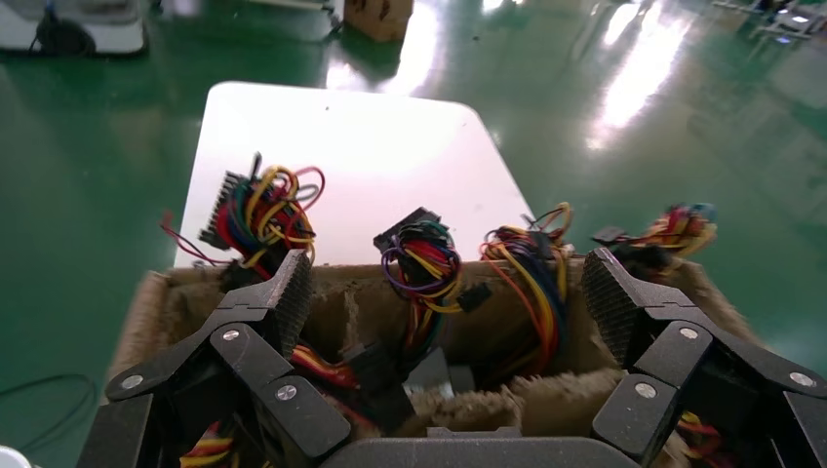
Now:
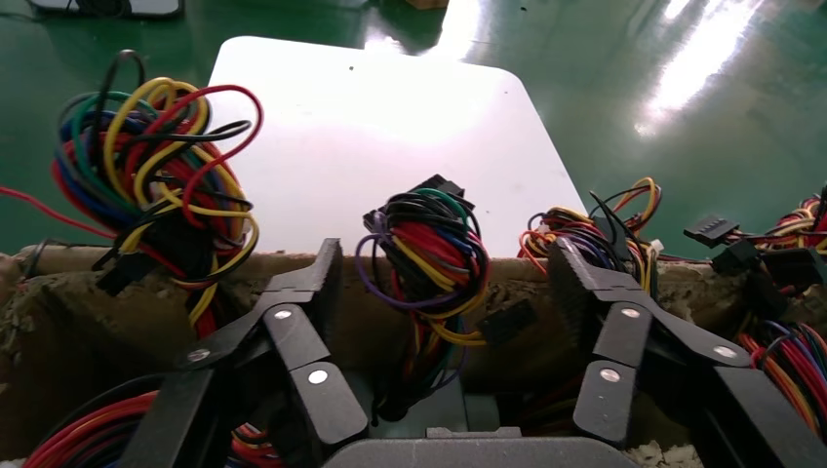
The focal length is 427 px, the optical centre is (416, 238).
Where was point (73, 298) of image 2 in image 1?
[195, 301]
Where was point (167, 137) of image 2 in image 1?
[279, 200]
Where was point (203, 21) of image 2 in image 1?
[168, 58]
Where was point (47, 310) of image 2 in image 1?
[181, 309]
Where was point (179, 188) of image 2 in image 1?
[280, 227]
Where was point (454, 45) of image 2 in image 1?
[413, 75]
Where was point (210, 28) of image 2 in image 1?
[175, 65]
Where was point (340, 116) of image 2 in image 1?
[323, 153]
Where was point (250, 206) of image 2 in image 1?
[314, 235]
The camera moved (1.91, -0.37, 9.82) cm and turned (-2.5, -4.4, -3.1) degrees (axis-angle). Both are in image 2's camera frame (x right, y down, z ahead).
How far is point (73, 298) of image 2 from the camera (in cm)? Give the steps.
Same point in image 1: (195, 301)
Lens distortion: small
Without the rotation = (195, 301) rotated by (2.5, 4.4, 3.1) degrees = (234, 270)
Disparity in x = 234 - 73 = 161 px
Pixels from centre = 234 - 416 = -182 px
Depth = (focal length * move right - pixels from centre * move ahead) / disparity = (427 * 1.91 - (-182) * 9.82) / 161 = (815.57 - (-1787.24)) / 161 = 2602.81 / 161 = 16.2 cm
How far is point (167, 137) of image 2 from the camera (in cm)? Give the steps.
Same point in image 1: (279, 200)
Lens distortion: small
Without the rotation = (279, 200) rotated by (2.5, 4.4, 3.1) degrees = (316, 176)
Disparity in x = 316 - 167 = 149 px
Pixels from centre = 316 - 416 = -100 px
Depth = (focal length * move right - pixels from centre * move ahead) / disparity = (427 * 1.91 - (-100) * 9.82) / 149 = (815.57 - (-982)) / 149 = 1797.57 / 149 = 12.1 cm
